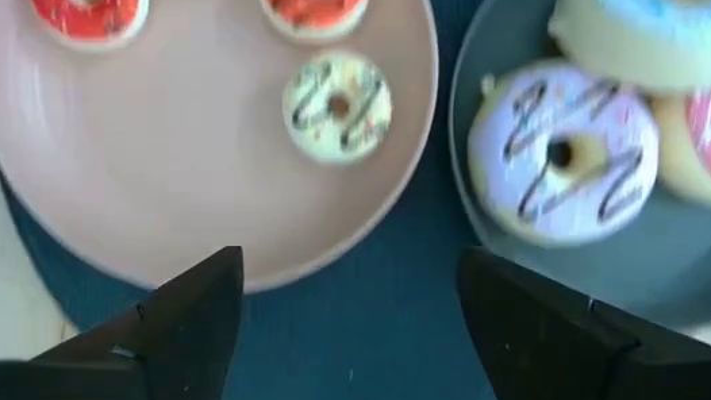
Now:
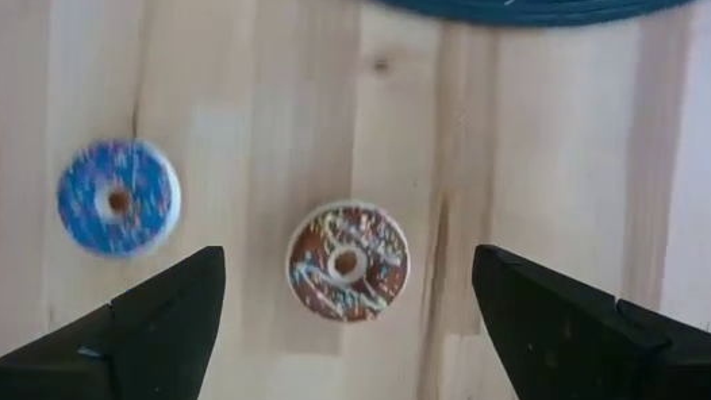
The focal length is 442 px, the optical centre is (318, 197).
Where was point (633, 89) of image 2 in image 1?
out of view
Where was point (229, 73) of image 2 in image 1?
out of view
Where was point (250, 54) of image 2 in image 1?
out of view
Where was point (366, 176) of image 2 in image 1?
out of view
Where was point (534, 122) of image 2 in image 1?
out of view
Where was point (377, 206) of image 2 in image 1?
out of view
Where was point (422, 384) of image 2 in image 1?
out of view
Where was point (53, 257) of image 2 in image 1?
out of view
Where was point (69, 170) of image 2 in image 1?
out of view
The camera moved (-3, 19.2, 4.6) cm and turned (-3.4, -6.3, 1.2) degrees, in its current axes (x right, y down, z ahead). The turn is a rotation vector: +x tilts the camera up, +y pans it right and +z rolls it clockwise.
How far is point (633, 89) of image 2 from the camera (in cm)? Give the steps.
Same point in image 1: out of view, so can't triangulate
Estimated depth ≈ 17.6 cm
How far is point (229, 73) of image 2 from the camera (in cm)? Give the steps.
Same point in image 1: out of view, so can't triangulate
Estimated depth ≈ 18.3 cm
